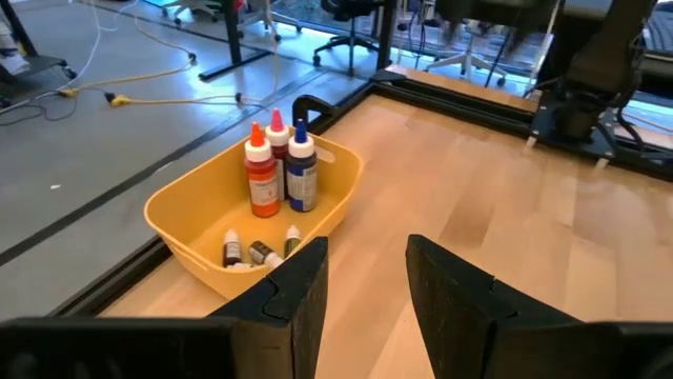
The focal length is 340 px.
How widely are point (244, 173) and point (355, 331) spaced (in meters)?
0.228

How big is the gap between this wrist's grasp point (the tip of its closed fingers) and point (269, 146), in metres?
0.281

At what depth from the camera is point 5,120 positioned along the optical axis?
2.168 m

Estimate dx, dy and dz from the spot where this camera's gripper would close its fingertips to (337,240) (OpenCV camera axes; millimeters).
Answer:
(-13, 37, 286)

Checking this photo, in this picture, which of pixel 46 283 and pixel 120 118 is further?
pixel 120 118

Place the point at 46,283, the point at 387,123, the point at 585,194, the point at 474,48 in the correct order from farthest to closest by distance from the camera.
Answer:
the point at 474,48 → the point at 46,283 → the point at 387,123 → the point at 585,194

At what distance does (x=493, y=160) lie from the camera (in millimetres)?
535

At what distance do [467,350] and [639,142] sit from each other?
65.9cm

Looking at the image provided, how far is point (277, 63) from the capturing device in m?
3.072

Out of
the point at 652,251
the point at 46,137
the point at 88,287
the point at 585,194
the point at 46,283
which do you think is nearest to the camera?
the point at 88,287

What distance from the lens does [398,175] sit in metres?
0.493

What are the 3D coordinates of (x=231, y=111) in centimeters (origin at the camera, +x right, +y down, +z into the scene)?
(-75.0, -56.7, 236.9)

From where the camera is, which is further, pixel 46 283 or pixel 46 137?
pixel 46 137

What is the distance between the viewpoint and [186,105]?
2410 mm

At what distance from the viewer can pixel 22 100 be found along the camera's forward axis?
2.360 m

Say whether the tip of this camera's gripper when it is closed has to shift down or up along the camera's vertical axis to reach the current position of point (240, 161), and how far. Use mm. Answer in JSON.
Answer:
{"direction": "up", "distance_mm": 56}

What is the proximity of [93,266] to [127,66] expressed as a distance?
218.2 centimetres

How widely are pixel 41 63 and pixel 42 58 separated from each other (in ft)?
0.306

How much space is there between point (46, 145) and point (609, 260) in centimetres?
261.1

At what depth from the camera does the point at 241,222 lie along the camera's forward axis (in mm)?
409

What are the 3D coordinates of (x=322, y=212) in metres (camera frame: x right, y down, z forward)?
(-0.021, 0.025, 0.428)

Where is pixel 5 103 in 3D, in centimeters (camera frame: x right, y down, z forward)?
(-228.7, -60.7, 231.1)

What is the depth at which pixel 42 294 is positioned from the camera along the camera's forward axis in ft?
4.136

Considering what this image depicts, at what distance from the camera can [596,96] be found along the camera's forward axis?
1.626ft

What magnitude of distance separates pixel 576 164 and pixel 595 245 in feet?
0.594

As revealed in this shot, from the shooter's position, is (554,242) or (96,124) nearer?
(554,242)

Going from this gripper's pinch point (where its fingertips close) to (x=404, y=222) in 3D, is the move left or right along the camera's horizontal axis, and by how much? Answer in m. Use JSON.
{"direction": "right", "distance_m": 0.070}
